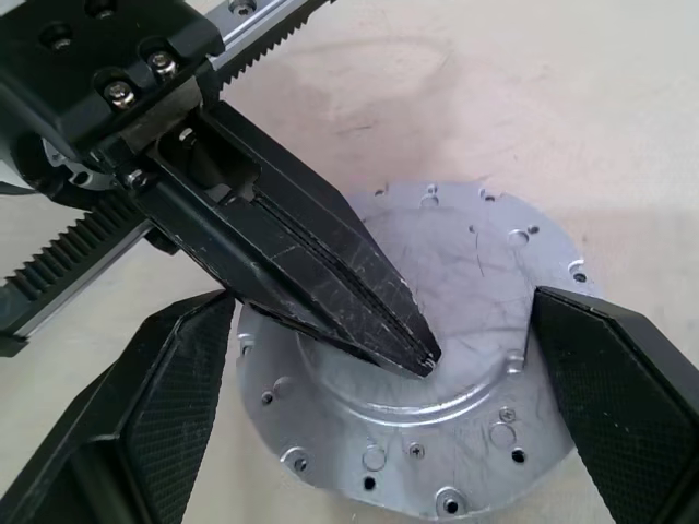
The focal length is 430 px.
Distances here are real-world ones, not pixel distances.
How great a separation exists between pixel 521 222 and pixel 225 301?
0.247ft

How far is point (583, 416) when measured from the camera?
7.6cm

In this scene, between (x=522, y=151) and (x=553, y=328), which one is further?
(x=522, y=151)

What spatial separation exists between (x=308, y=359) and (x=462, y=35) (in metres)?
0.174

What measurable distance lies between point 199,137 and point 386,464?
82 mm

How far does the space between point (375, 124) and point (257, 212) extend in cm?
11.6

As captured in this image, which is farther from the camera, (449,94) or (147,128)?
(449,94)

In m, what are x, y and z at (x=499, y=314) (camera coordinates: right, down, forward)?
(0.035, 0.012, 0.098)

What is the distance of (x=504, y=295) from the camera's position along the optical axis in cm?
9.9

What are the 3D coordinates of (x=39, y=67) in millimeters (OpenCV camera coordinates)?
(-53, -34, 74)

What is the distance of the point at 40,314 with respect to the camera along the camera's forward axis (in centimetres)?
9.5

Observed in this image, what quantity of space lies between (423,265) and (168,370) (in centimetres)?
6.4

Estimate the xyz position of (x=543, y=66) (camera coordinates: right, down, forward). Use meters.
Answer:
(0.084, -0.083, 0.180)

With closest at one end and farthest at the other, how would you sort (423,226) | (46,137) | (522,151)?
(46,137) → (423,226) → (522,151)

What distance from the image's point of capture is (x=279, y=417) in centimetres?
10.0

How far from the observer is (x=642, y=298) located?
0.126 meters

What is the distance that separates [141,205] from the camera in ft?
0.286

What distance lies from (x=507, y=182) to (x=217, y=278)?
0.376 ft

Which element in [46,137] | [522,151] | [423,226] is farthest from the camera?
[522,151]

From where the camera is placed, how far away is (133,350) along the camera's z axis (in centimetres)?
6.9

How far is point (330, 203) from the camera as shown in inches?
3.55

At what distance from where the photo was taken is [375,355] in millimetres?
86

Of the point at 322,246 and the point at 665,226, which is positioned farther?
the point at 665,226
